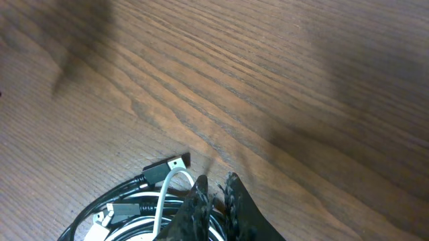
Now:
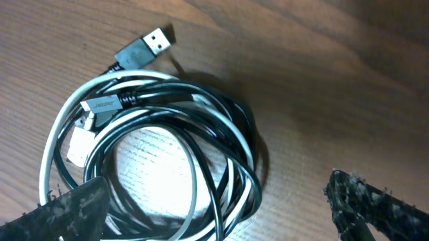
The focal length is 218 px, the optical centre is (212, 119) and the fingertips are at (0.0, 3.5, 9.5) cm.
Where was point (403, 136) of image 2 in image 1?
out of view
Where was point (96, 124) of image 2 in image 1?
[111, 222]
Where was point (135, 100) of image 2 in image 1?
[152, 210]
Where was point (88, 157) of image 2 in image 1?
out of view
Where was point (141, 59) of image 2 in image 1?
[162, 176]
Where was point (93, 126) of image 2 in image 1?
[109, 223]
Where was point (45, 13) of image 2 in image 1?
[94, 123]
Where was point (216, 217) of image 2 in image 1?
out of view
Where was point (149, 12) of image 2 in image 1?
[175, 141]
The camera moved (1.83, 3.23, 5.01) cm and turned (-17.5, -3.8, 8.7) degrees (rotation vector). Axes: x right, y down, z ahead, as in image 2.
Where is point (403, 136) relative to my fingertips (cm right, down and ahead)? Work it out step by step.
Match in image 1: out of view, so can't triangulate
Estimated depth ≈ 11.8 cm
Right of the camera ≈ 10.5 cm
Down from the camera ≈ 1.0 cm
From the fingertips = (right, down, depth) - fingertips = (10.5, 1.0, 11.8) - (0.0, 3.5, 9.5) = (10.5, -2.5, 2.3) cm
If I closed now, would that point be between the fingertips? no
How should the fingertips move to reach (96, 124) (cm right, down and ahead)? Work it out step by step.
Match in image 1: (111, 222)
Lens distortion: small
With the camera's turn undone = (111, 222) rotated by (17.5, 3.8, -8.7) degrees = (147, 159)
Parallax in x = 147 - 96 = 51 px
Pixels from centre = 147 - 212 = -65 px
Depth = (focal length * move right - pixels from centre * move ahead) / parallax = (218 * 1.83 - (-65) * 5.01) / 51 = (398.94 - (-325.65)) / 51 = 724.59 / 51 = 14.2 cm
Right of the camera = (x - centre x) * depth / focal length = (96 - 212) * 14.2 / 218 = -7.6 cm
Down from the camera = (y - centre y) * depth / focal length = (124 - 119) * 14.2 / 218 = 0.3 cm
From the fingertips = (right, down, depth) - fingertips = (-7.6, 0.3, 14.2) - (0.0, 3.5, 9.5) = (-7.6, -3.2, 4.7) cm
If I closed now, would that point be between the fingertips? no
